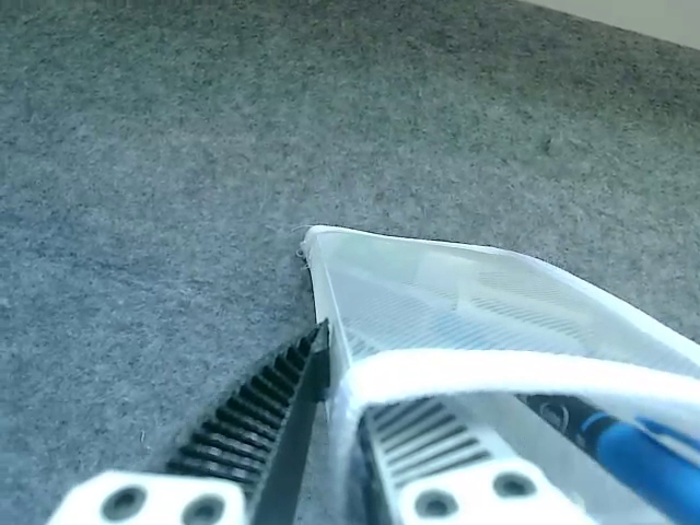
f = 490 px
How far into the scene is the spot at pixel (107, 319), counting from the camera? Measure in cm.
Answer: 26.6
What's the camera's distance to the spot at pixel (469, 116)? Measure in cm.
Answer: 37.4
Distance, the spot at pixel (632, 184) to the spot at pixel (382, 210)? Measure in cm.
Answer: 19.7
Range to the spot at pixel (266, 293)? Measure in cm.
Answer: 28.8
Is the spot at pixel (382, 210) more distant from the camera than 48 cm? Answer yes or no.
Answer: no
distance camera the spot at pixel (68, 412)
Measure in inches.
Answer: 9.6
